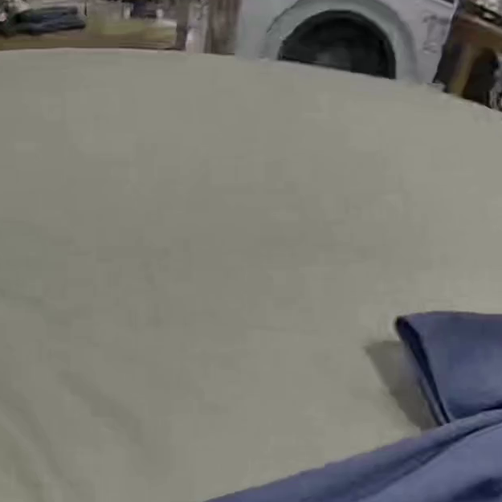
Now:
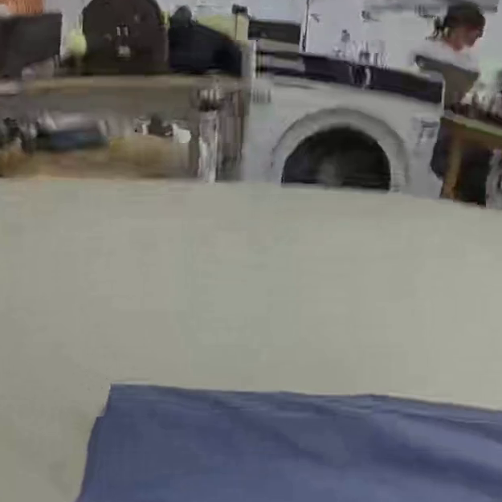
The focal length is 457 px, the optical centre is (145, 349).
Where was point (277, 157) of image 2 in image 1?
[273, 38]
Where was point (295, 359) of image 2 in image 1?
[311, 237]
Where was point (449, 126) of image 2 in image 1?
[461, 27]
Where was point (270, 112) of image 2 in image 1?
out of view
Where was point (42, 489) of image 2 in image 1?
out of view
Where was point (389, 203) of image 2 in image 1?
[399, 91]
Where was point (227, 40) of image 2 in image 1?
out of view
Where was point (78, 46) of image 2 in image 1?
out of view
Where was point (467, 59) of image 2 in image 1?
out of view
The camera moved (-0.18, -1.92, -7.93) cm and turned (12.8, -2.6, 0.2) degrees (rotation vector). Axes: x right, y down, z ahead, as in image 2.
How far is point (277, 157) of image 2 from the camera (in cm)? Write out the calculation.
Match in image 1: (273, 38)
Lens distortion: too large to triangulate
Depth ≈ 116.2 cm
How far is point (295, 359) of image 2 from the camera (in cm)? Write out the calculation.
Match in image 1: (311, 237)
Lens distortion: too large to triangulate
Depth ≈ 37.4 cm
